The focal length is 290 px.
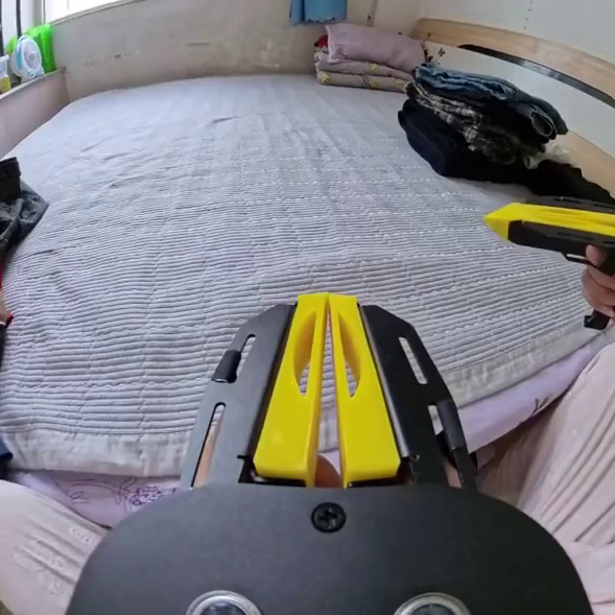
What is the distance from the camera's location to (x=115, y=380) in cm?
29.1

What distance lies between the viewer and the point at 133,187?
559 millimetres

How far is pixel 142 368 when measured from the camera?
305 millimetres

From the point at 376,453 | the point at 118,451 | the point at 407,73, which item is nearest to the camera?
the point at 376,453

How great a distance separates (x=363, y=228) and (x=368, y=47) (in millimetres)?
1547

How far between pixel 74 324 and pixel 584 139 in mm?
1485

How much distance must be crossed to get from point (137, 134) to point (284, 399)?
43.20 inches

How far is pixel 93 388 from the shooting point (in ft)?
0.918

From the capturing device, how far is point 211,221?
0.485 metres

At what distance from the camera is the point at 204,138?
29.66 inches

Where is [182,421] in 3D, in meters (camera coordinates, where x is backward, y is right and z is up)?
(-0.275, -0.128, -0.115)

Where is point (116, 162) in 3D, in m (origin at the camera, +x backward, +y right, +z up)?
(-0.654, -0.535, 0.381)

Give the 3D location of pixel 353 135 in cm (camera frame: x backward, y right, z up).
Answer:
(-81.5, 13.6, 54.0)

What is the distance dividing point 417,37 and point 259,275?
7.015 feet

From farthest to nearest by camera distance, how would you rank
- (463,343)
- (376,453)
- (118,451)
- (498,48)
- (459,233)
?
(498,48)
(459,233)
(463,343)
(118,451)
(376,453)

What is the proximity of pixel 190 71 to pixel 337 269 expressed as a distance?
198.3cm

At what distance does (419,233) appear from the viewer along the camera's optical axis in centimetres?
49.0

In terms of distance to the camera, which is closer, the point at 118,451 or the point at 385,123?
the point at 118,451

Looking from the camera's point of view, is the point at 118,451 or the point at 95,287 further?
the point at 95,287

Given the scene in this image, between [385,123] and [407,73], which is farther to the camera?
[407,73]

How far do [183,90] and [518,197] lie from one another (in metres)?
1.621

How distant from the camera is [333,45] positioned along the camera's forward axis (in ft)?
4.078

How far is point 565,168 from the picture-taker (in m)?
0.603
